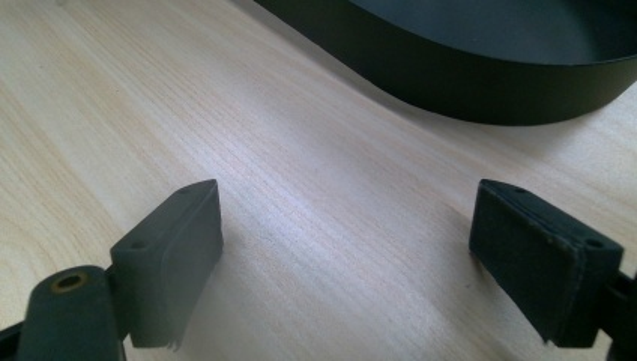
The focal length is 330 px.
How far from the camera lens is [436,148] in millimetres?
119

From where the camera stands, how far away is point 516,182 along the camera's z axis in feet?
0.367

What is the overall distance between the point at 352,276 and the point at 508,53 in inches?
4.73

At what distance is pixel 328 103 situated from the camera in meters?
0.129

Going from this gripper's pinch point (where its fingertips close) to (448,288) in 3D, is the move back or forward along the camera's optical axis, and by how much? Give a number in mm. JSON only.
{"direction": "back", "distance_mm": 18}

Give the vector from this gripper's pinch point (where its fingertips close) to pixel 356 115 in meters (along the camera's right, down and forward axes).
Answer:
(0.006, -0.034, 0.014)

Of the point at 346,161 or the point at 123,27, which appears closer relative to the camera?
the point at 346,161

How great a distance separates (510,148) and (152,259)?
120 mm

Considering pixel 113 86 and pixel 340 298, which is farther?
pixel 113 86

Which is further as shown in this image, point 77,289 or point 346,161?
point 346,161

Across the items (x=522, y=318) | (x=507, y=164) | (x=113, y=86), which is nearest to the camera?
(x=522, y=318)

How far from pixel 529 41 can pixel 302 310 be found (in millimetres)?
150

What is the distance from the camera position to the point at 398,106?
5.05 inches

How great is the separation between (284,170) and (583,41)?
14.7cm

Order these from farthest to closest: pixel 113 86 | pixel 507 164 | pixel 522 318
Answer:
pixel 113 86, pixel 507 164, pixel 522 318

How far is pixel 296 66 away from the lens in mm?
139

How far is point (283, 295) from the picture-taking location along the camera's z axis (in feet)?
0.309

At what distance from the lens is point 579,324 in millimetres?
61

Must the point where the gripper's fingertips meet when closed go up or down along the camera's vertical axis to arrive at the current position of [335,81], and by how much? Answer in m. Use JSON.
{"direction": "up", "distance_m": 0.049}

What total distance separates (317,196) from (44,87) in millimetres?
125

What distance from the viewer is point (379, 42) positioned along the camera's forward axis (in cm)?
11.8

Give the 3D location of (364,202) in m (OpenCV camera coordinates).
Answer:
(0.016, 0.007, 0.108)

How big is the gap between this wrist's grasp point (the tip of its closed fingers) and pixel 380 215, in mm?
14

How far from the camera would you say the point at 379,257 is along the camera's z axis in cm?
9.9

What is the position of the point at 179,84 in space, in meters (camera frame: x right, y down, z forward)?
(-0.057, -0.040, 0.135)

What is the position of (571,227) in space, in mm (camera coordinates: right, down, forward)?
(50, 9, 64)

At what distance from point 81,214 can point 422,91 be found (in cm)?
12.6
